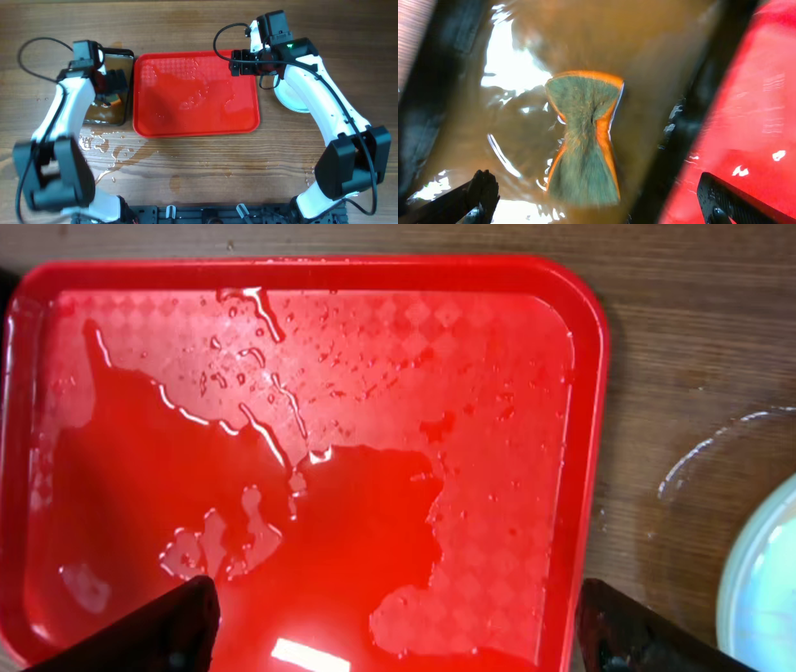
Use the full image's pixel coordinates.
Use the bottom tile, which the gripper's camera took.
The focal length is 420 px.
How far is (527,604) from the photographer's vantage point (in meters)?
0.23

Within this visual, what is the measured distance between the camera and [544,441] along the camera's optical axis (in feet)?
0.72

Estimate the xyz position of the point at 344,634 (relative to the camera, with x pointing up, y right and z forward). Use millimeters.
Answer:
(-113, -32, 252)

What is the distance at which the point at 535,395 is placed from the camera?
221 millimetres

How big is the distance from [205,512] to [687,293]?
11.97 inches

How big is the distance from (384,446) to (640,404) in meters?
0.14

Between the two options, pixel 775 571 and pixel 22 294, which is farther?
pixel 22 294

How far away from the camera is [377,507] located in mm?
244

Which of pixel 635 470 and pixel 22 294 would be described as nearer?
pixel 635 470

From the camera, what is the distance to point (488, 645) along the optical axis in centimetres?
23.0

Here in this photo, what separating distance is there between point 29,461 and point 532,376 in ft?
1.21

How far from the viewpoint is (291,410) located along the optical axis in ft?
0.84

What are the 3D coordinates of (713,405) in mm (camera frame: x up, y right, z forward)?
(21, 155, 203)

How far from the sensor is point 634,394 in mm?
212

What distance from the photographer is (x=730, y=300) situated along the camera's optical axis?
0.20m

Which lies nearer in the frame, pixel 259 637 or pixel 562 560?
pixel 562 560

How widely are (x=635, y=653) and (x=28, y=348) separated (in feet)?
1.35
